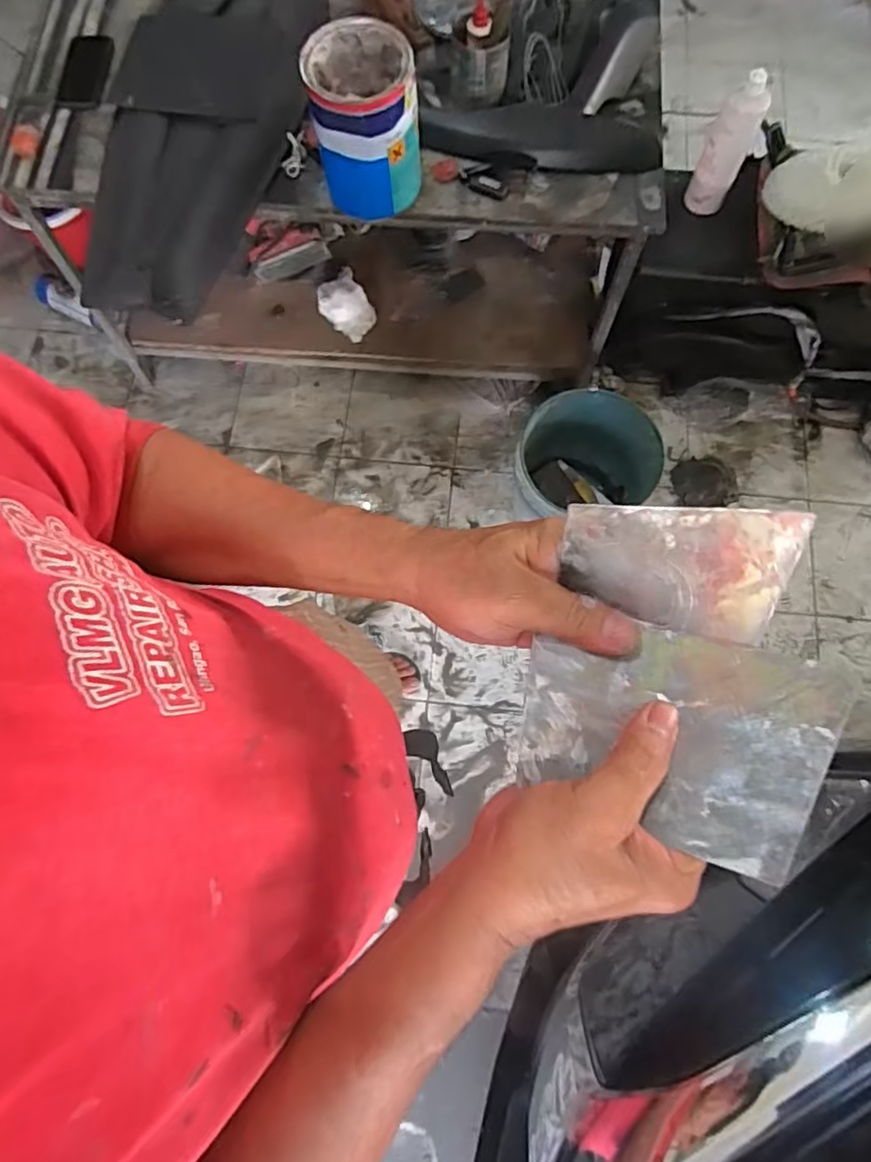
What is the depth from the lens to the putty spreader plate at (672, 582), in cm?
28.6
